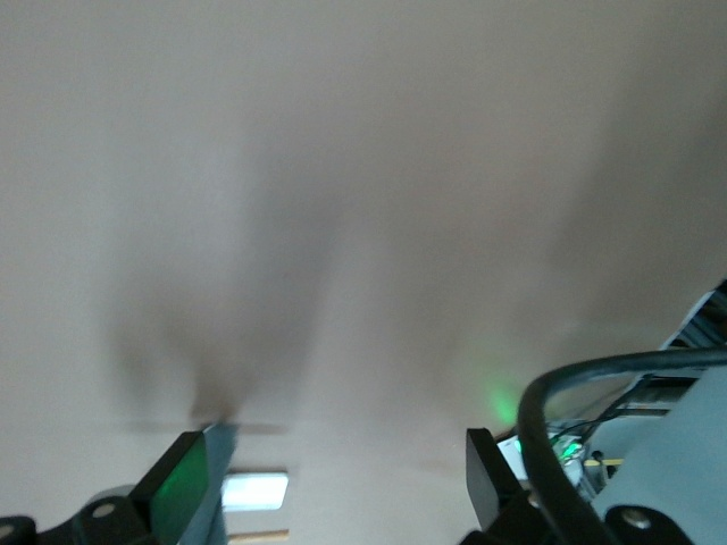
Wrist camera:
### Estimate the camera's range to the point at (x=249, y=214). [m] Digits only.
0.481

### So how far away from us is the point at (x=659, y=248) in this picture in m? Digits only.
0.618

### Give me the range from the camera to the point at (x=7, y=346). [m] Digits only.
0.503

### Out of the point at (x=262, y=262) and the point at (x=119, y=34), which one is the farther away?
point at (x=262, y=262)

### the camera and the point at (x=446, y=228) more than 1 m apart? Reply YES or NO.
NO

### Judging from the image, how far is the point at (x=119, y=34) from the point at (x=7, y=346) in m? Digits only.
0.375

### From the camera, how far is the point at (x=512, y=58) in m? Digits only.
0.442

